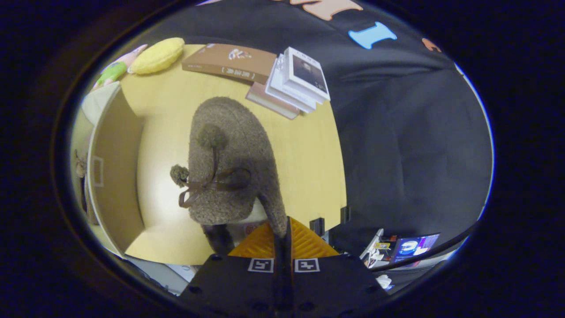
1. From the camera, how far is the yellow tabletop at (304, 154)? Use millimetres. Roughly is fine. Return JSON.
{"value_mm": 454}
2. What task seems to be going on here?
The gripper seems to be handling a fuzzy grey-brown item on the table.
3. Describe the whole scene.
A wide fisheye view looks down on a light yellow table next to a large black surface. A fuzzy grey-brown item with pom-poms is at the gripper, with an open box on the left. A stack of books or flat boxes and some colourful items sit toward the far side of the table.
4. Say which is nearer to the lens: the point at (374, 125) or the point at (337, 112). Return JSON.
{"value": "point at (374, 125)"}
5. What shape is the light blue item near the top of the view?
Like a bone or spool
6. Assess if the point at (364, 191) is at a larger distance from the camera than the brown book at (229, 61). Return JSON.
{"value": true}
